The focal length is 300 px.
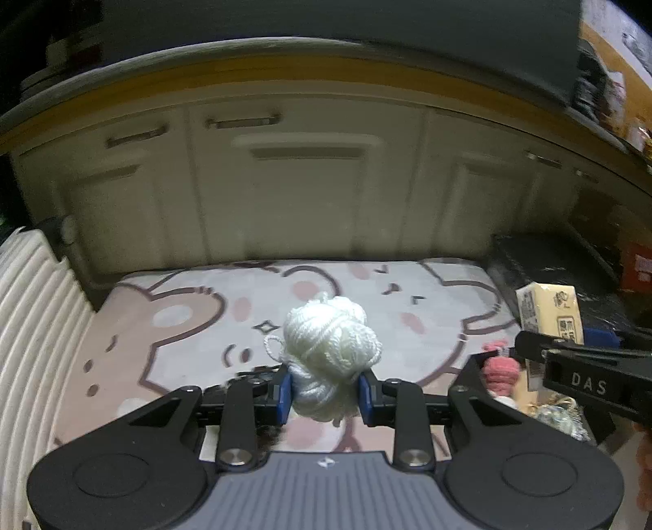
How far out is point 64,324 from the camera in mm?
341

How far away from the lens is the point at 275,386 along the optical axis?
4.33 inches

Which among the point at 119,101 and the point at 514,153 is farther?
the point at 514,153

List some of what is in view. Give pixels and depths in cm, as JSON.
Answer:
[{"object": "cartoon-bear mat", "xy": [163, 326], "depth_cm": 41.4}, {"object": "tissue pack", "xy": [550, 312], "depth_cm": 16.8}]

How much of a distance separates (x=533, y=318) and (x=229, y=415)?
7.70 inches

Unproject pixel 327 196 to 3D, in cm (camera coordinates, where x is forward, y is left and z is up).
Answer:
(46.6, -0.3, 16.4)

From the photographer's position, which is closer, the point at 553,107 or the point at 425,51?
the point at 425,51

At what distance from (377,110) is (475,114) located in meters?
0.159

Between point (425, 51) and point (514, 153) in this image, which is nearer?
point (425, 51)

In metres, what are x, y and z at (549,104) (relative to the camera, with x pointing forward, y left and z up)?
(0.322, -0.370, 0.322)

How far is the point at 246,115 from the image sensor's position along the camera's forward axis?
35.4 cm

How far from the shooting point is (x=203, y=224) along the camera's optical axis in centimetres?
46.9

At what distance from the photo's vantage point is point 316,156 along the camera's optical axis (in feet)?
1.363

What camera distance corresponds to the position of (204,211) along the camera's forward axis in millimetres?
453

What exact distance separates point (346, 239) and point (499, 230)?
32.6 cm

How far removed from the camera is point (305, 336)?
0.131 m

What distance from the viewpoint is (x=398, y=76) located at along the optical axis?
0.312 m

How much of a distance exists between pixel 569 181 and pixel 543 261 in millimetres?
220
